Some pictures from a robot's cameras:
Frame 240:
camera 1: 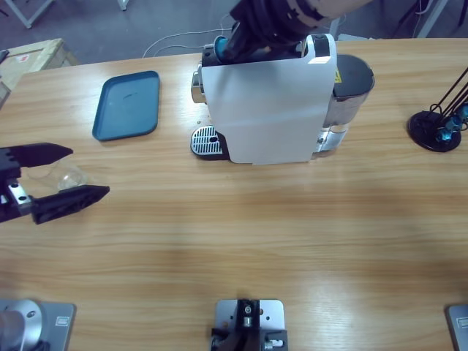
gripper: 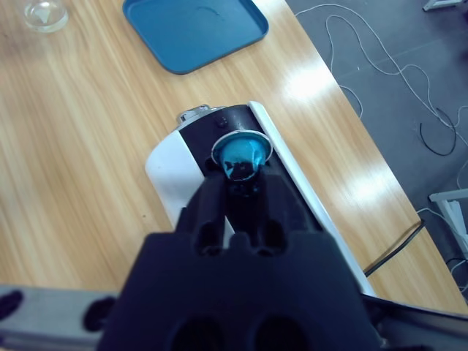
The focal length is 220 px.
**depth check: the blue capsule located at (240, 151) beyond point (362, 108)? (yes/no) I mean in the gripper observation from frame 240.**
no

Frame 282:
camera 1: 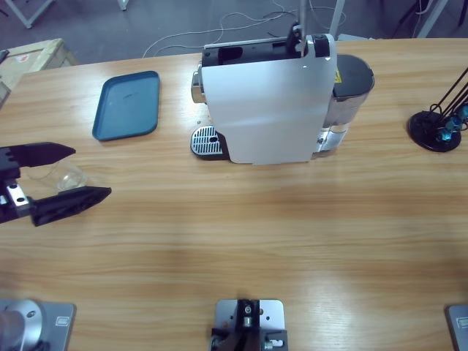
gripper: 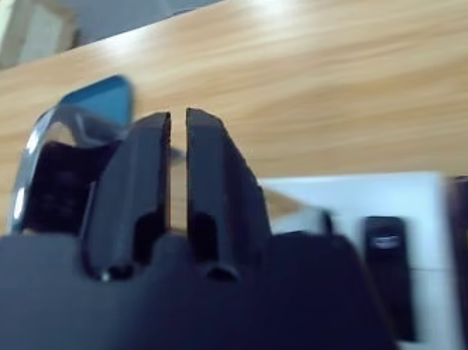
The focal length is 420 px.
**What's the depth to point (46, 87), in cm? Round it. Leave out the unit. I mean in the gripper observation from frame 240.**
31

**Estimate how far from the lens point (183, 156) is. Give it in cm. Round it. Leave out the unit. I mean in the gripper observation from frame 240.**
12

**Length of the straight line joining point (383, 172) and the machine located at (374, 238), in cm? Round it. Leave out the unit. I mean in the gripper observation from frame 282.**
24

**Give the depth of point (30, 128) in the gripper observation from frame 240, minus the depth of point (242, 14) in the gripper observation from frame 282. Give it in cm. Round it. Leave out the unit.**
-25

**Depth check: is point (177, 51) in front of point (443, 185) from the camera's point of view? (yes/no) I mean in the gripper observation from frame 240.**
yes

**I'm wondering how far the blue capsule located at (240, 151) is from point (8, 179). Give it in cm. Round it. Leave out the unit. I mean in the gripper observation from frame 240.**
35

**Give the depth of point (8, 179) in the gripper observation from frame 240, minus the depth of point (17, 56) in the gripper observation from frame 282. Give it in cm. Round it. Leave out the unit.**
-118

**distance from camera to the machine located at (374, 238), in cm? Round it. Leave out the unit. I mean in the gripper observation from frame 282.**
19

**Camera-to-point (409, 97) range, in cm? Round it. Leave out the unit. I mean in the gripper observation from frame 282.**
42

